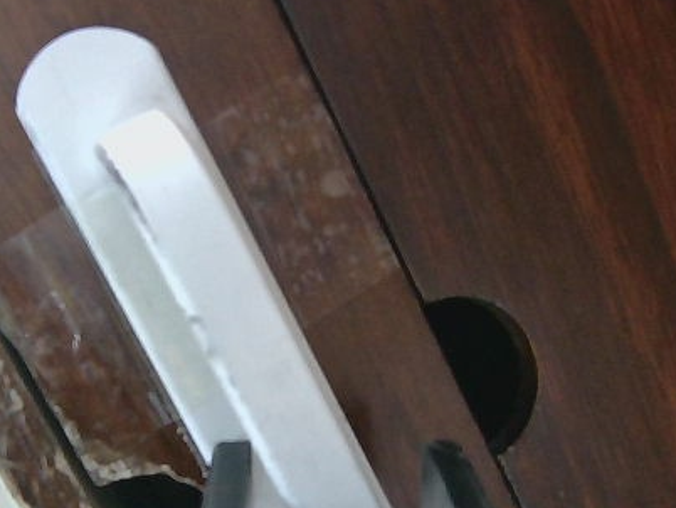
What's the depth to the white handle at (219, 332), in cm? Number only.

12.5

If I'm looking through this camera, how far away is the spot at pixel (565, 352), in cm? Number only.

18.6

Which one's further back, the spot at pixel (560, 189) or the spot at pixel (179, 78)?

spot at pixel (560, 189)

